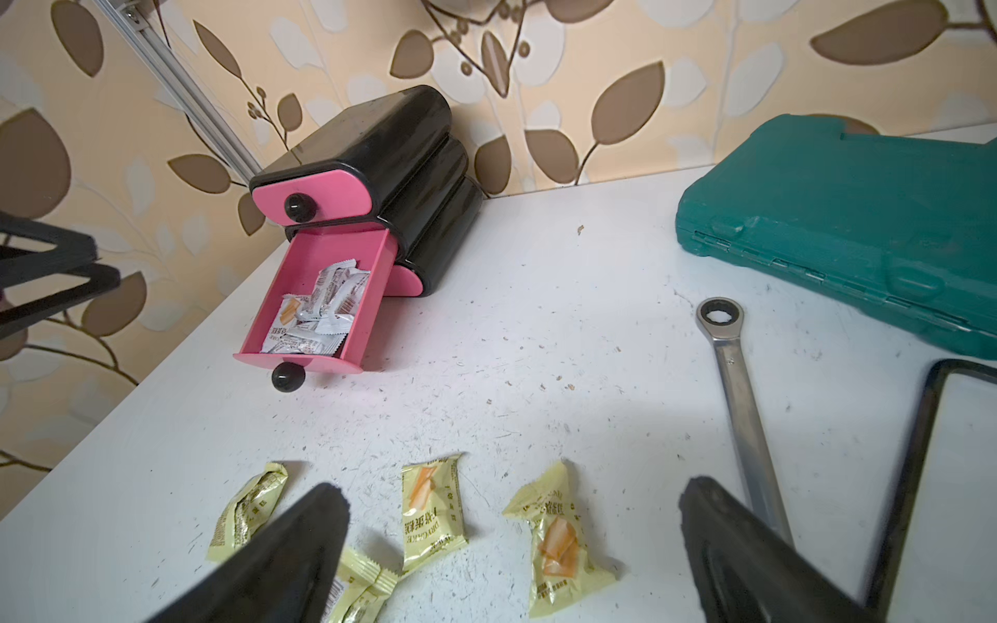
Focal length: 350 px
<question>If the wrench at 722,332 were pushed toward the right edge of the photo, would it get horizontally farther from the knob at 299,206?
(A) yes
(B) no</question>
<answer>(A)</answer>
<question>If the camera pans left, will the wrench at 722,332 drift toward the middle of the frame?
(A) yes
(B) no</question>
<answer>(B)</answer>
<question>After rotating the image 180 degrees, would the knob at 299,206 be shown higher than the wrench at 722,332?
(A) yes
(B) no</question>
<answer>(B)</answer>
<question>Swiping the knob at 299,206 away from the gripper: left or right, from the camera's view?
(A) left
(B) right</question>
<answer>(A)</answer>
